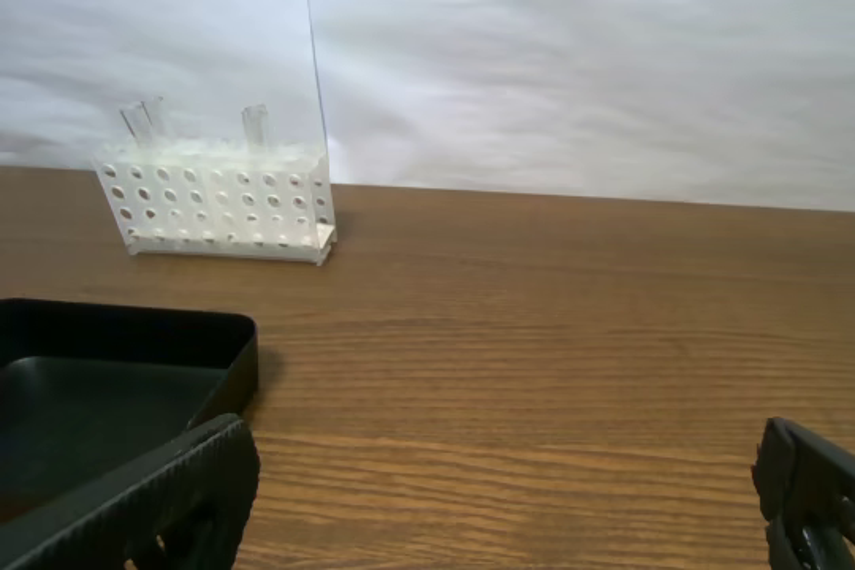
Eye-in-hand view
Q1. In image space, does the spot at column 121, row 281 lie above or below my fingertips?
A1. above

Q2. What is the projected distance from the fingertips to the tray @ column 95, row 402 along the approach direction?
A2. 6.7 in

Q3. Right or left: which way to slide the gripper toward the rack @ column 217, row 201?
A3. left

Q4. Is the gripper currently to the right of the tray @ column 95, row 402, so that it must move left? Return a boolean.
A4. true

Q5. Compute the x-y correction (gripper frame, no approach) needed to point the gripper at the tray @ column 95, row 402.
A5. left by 10.1 in, then down by 5.5 in

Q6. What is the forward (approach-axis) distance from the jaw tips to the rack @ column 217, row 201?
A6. 13.9 in

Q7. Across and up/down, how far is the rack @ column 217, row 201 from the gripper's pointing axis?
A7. left by 10.1 in, then down by 2.8 in

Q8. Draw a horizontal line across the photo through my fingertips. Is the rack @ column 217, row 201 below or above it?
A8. above

